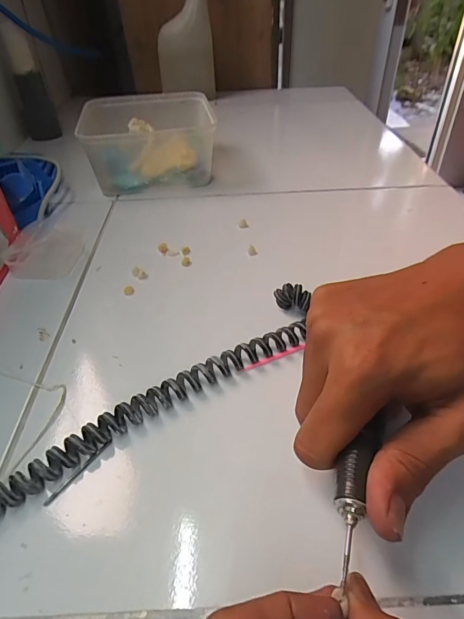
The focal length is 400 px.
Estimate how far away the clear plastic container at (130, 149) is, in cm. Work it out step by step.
Edge pixels: (74, 134), (214, 134)
Real size ≈ 18.2 cm
Size in the image = 214 − 74 = 140 px
Depth = focal length × real size ÷ size in the image = 400 × 18.2 ÷ 140 = 52.0 cm
